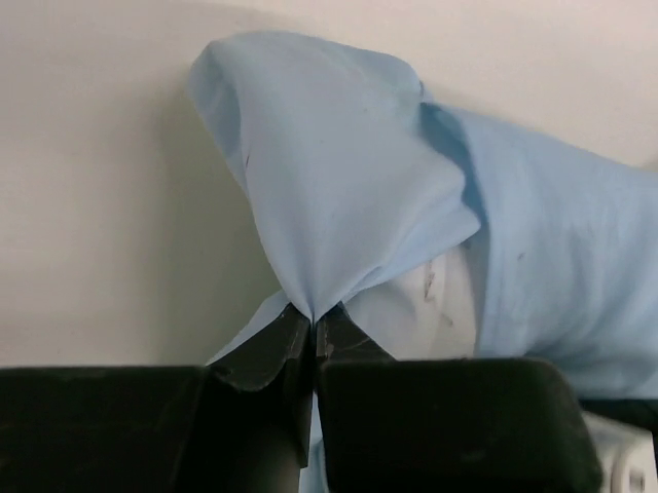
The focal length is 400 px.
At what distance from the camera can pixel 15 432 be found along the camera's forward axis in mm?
30

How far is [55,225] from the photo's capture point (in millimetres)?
291

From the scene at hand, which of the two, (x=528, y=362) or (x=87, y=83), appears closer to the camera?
(x=528, y=362)

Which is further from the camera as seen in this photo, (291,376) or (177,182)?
(177,182)

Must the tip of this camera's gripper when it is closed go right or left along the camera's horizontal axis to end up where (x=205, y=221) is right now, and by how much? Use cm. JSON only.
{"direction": "left", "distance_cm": 9.9}

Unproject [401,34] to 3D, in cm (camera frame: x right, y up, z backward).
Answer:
(6.8, 21.4, -39.2)

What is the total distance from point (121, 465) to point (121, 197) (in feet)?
1.048

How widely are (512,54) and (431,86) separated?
0.124 metres

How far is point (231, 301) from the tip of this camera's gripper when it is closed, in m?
0.213

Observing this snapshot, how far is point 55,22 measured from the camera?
0.282 metres

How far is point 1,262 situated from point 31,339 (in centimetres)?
5.9

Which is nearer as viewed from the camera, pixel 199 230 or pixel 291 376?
pixel 291 376

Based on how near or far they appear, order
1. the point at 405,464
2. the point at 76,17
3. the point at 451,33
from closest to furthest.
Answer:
1. the point at 405,464
2. the point at 76,17
3. the point at 451,33

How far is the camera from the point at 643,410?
222mm

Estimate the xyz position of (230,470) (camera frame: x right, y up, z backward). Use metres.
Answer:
(-0.012, -0.027, -0.049)

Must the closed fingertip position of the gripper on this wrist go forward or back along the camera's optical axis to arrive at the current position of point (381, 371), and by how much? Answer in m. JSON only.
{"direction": "back", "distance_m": 0.116}

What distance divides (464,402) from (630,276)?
0.359 metres

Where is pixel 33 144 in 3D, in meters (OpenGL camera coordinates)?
(-0.212, 0.077, -0.282)

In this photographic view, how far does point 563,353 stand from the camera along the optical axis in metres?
0.309

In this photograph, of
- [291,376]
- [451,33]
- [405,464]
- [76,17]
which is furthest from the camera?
[451,33]

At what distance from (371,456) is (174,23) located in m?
0.366

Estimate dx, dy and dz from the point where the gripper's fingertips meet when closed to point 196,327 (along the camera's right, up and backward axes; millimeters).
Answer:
(-107, -46, -186)

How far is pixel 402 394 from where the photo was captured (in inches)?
1.25

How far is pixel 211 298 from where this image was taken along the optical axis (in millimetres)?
339

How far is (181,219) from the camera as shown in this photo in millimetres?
325

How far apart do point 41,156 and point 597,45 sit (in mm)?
622

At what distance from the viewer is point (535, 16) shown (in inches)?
18.16
